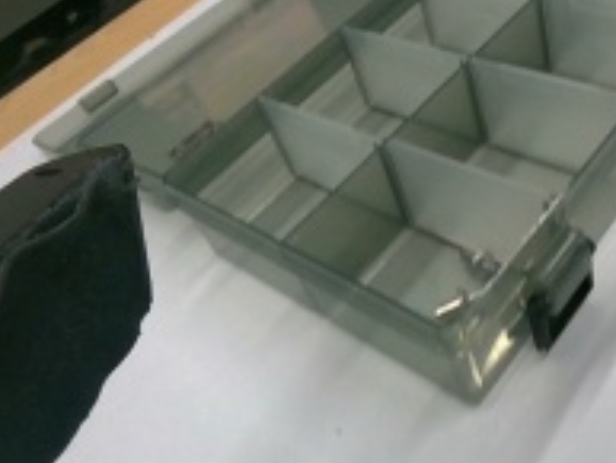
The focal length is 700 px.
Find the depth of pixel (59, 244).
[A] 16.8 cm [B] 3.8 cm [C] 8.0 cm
C
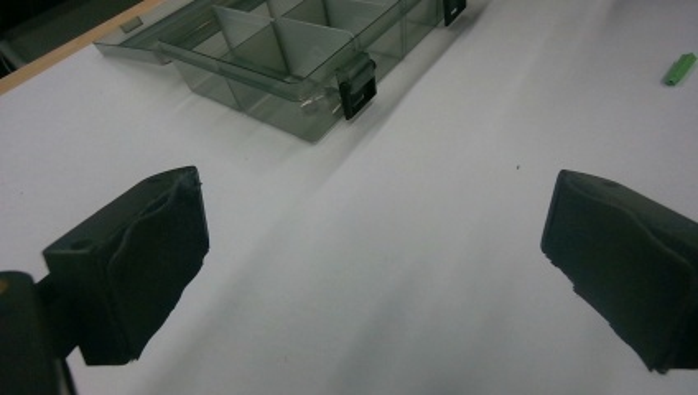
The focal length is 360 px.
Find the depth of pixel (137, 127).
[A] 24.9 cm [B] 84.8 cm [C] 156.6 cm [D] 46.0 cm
A
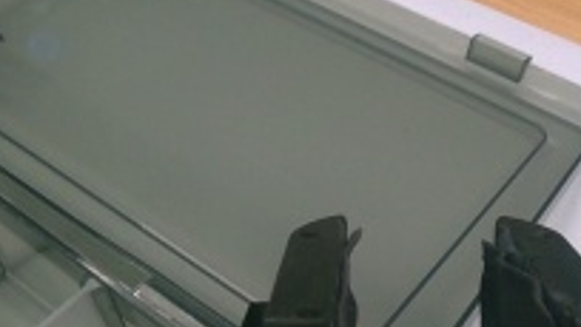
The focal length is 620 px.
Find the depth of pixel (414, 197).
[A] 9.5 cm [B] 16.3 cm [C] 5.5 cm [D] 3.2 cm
B
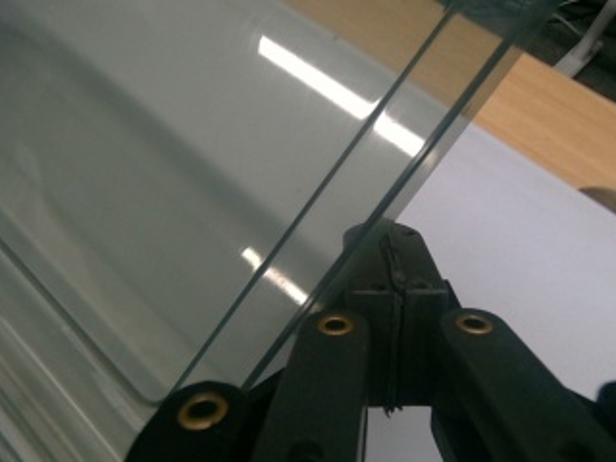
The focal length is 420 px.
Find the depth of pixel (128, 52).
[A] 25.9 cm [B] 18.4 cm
B
